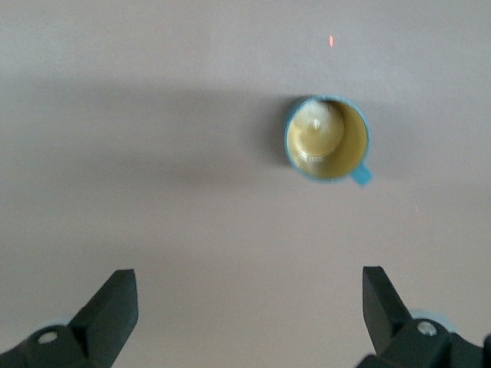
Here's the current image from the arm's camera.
> How much must you move, and which ways, to put your fingers on the cup?
Right 73 millimeters, then up 29 millimeters, then forward 287 millimeters
